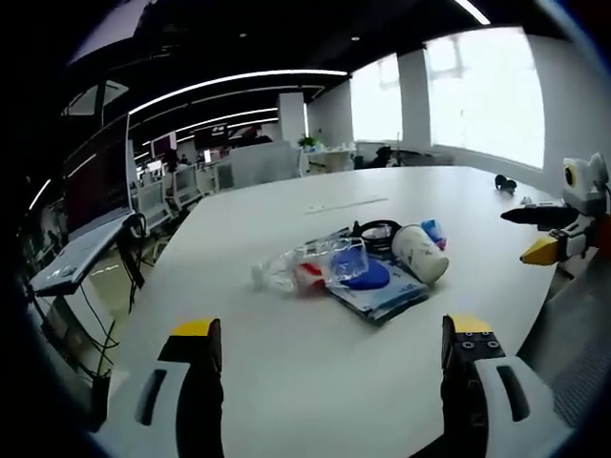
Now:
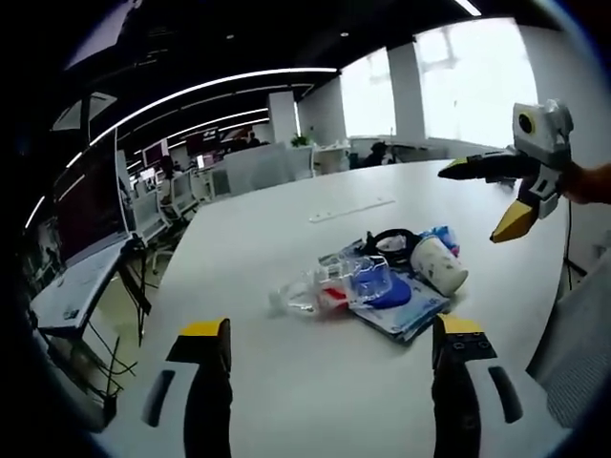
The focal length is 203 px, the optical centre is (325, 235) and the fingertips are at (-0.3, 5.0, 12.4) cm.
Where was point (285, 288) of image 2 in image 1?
[267, 265]
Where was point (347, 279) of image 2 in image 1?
[326, 258]
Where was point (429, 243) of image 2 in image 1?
[409, 231]
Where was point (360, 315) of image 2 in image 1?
[335, 293]
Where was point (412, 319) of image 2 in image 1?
[385, 299]
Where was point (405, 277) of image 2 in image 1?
[386, 263]
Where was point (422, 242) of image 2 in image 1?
[402, 229]
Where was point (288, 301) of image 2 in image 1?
[270, 277]
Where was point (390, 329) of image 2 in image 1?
[362, 308]
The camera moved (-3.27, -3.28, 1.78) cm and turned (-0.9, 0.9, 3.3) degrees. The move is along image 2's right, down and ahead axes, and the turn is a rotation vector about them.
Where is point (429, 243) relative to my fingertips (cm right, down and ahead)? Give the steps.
In image 1: (409, 231)
Lens distortion: too large to triangulate
Depth ≈ 28.3 cm
Right of the camera ≈ 16.0 cm
Down from the camera ≈ 1.3 cm
From the fingertips = (right, down, depth) - fingertips = (16.0, 1.3, 28.3) - (-0.3, 5.0, 12.4) = (16.3, -3.7, 15.9) cm
Between the fingers? no
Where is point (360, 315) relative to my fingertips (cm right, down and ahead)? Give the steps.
In image 1: (335, 293)
Lens distortion: too large to triangulate
Depth ≈ 25.6 cm
Right of the camera ≈ 4.7 cm
Down from the camera ≈ 10.8 cm
From the fingertips = (right, down, depth) - fingertips = (4.7, 10.8, 25.6) - (-0.3, 5.0, 12.4) = (5.0, 5.8, 13.2) cm
Between the fingers? no
